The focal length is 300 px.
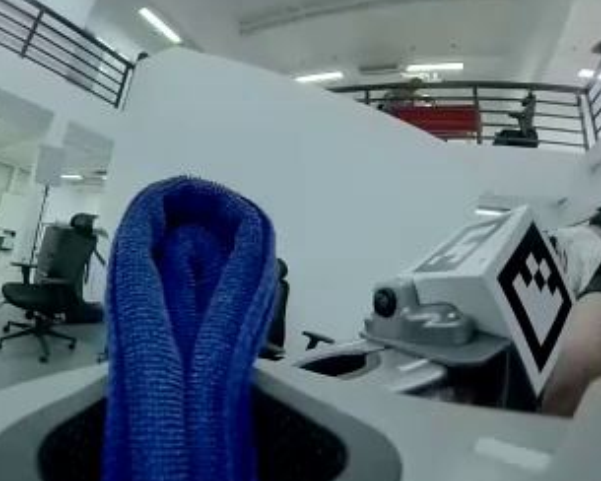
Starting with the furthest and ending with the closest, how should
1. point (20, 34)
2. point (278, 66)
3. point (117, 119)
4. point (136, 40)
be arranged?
point (278, 66) > point (136, 40) > point (117, 119) > point (20, 34)

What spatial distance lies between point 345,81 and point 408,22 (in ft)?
6.463

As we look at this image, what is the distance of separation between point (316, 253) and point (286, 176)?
0.679 metres

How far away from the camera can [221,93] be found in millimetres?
2834

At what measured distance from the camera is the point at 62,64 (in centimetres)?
246.6

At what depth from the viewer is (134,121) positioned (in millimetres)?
3281

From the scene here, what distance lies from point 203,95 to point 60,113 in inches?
71.62

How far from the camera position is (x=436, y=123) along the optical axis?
3.522 meters

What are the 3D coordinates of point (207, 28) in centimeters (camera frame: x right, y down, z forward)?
(-148.8, -410.0, 473.8)

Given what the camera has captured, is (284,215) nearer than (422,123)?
Yes

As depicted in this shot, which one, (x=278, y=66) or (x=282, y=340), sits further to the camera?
(x=278, y=66)

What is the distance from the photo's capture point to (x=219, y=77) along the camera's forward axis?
2.871m

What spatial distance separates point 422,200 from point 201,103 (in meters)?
2.354

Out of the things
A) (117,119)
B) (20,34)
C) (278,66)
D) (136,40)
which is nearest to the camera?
(20,34)

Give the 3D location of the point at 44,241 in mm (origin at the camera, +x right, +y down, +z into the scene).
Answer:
(-2584, 58, 2284)

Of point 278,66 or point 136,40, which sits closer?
point 136,40

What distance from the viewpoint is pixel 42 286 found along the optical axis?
5.890 feet

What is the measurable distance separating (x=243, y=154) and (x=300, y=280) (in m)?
1.244

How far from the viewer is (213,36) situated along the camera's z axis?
495.0 cm

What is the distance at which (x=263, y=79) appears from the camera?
105.71 inches

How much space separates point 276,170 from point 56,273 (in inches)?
83.50

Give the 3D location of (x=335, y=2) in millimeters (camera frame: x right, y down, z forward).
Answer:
(965, -4222, 4723)

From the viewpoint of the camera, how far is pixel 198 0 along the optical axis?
14.003 ft
